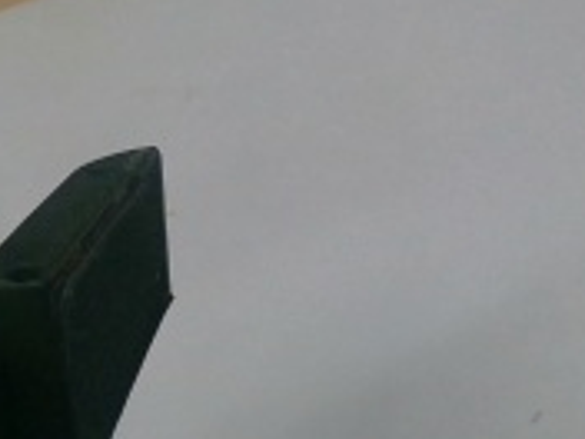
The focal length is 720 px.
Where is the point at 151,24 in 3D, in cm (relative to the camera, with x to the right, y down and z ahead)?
(-7.2, -9.9, 36.4)

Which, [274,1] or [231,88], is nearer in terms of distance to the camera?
[231,88]

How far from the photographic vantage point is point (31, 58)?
35.6 centimetres

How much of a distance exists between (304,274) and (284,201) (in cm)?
3.5

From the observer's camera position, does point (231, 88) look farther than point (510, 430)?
Yes

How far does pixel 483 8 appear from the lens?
0.348m

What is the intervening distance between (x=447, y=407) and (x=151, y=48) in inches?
8.75

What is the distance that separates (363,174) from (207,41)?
116 millimetres

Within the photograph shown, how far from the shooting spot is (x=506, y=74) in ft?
1.045

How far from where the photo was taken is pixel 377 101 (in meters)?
0.316

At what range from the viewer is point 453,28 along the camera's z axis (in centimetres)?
34.1

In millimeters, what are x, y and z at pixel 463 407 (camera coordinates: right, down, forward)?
(54, 59, 230)

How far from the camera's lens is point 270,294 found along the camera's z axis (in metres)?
0.262

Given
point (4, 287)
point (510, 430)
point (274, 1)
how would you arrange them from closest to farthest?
point (4, 287) < point (510, 430) < point (274, 1)

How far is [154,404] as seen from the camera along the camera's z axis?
242 mm

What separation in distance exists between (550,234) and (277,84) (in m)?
0.138

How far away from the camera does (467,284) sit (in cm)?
25.6

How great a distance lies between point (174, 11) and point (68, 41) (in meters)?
0.055

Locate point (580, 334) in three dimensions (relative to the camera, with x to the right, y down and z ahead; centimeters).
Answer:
(9.6, 3.8, 24.0)

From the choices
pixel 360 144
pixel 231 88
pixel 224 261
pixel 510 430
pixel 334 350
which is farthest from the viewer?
pixel 231 88

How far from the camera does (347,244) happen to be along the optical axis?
0.892ft

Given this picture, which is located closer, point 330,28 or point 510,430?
point 510,430

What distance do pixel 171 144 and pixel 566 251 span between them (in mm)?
166
